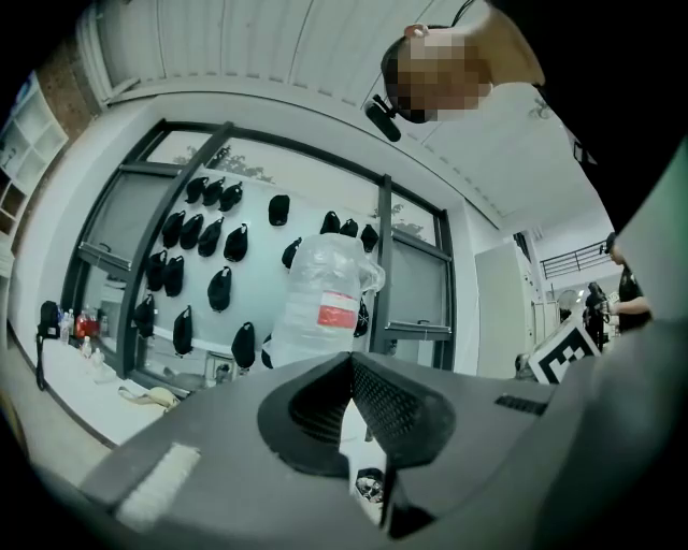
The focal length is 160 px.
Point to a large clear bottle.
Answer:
[321, 306]

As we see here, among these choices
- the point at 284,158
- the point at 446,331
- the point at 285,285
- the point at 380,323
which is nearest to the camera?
the point at 285,285

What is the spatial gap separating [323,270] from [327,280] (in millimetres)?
35

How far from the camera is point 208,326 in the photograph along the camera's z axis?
2.539 feet

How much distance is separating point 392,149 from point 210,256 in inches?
68.91

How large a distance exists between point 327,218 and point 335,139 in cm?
81.2

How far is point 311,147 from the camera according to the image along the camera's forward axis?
4.330 ft

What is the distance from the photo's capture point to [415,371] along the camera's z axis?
0.08 m

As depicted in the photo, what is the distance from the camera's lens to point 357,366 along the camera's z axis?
0.321 feet

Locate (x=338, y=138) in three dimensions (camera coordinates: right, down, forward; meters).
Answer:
(-0.078, -1.226, 1.219)

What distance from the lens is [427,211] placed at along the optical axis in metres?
1.84

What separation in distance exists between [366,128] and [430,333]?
194.6 cm

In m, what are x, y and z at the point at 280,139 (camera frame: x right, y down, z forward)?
(-0.633, -1.275, 1.217)

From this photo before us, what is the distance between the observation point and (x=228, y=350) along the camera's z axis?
2.593ft

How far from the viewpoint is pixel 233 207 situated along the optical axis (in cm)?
98.2

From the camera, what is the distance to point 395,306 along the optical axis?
4.053 feet

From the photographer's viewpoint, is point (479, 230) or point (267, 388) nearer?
point (267, 388)

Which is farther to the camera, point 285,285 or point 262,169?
point 262,169
